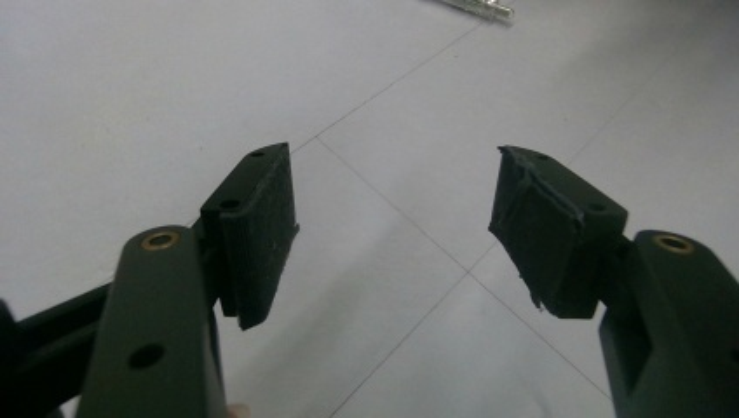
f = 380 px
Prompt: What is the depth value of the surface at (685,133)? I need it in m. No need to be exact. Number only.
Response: 0.19

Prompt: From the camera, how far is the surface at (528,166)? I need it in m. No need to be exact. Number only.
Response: 0.09

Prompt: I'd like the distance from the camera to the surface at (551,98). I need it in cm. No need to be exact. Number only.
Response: 20

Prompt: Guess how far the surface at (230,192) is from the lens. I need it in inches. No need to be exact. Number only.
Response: 3

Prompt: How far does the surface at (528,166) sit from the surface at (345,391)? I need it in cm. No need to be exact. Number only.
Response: 9

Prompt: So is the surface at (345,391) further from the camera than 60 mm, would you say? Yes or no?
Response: yes

